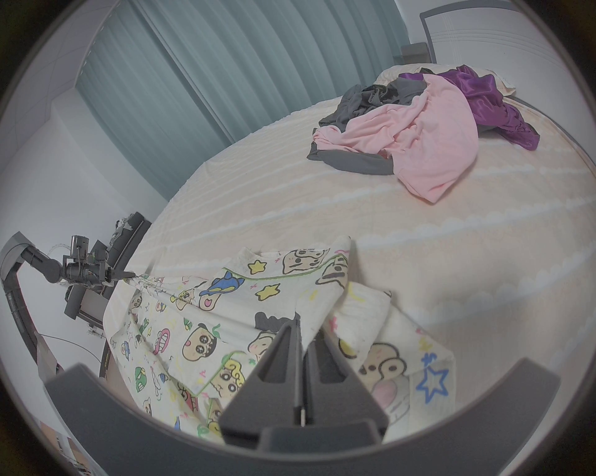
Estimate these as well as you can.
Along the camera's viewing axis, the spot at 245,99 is 102.9 centimetres out.
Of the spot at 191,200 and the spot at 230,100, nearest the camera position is the spot at 191,200.
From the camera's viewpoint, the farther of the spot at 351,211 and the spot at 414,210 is the spot at 351,211.
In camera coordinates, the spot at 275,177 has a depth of 33.3 centimetres.
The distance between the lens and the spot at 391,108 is 18.2 centimetres.
